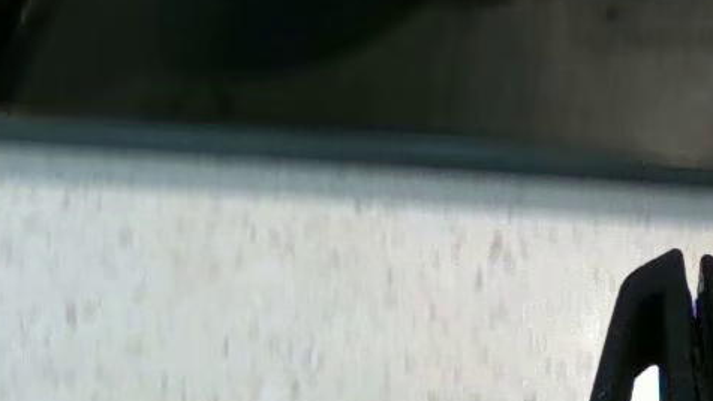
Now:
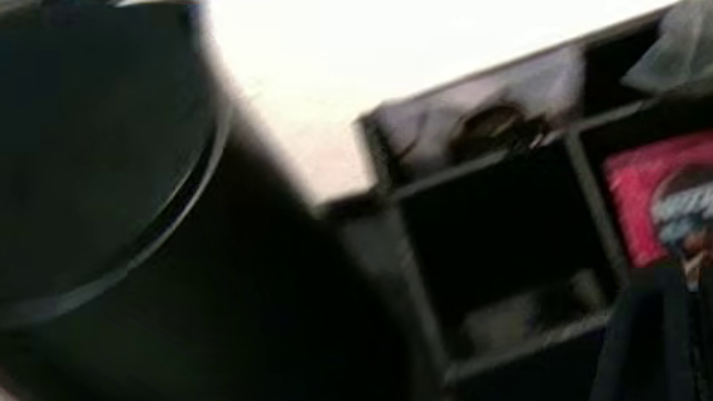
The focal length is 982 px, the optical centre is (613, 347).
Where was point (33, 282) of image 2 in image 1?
out of view
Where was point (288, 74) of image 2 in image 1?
out of view
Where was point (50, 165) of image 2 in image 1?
out of view
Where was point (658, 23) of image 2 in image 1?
out of view
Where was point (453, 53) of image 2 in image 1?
out of view
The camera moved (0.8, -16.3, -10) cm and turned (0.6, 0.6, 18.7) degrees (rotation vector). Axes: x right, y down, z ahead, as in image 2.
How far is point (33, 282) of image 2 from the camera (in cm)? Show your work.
Match in image 1: out of view, so can't triangulate
Depth by eye ≈ 26.6 cm
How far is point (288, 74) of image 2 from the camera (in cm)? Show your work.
Match in image 1: out of view, so can't triangulate
Depth by eye ≈ 54.1 cm
